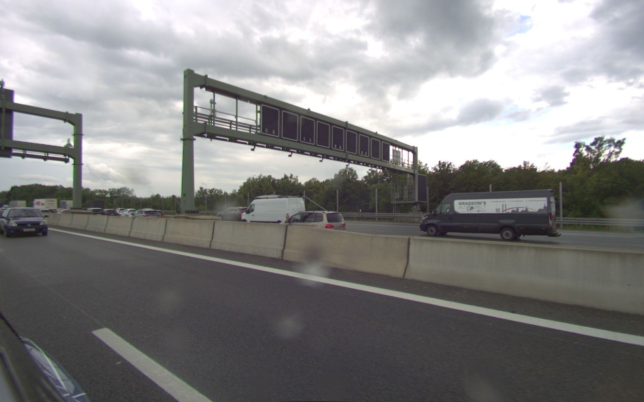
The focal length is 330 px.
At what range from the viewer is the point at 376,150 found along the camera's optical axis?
102 feet

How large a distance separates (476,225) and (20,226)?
25379 millimetres

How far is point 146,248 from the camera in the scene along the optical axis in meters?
11.7

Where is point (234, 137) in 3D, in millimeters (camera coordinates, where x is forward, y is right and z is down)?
(19283, -4753, -3476)

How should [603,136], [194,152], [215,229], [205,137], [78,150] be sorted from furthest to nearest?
[603,136], [78,150], [205,137], [194,152], [215,229]

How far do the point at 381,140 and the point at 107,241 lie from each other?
24420 mm

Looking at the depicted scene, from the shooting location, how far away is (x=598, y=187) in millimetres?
54761

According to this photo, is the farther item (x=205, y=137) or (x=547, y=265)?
(x=205, y=137)

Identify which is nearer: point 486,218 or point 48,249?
point 48,249

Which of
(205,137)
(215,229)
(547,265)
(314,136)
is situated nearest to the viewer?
(547,265)

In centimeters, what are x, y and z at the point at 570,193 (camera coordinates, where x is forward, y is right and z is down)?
(5370, 4060, -107)

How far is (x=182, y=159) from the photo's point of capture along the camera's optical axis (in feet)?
56.8

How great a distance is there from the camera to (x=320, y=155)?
2531 centimetres

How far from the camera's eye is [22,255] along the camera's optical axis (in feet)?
33.0

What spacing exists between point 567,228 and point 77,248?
68.2 feet

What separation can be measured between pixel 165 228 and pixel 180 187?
4454 mm

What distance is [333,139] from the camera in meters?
26.5

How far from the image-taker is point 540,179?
206 ft

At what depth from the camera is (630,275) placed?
452 centimetres

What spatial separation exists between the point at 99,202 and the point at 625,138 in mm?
102715

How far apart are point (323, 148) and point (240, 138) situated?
8.01m

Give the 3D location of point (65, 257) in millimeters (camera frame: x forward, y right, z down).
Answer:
(9584, -7203, 1611)
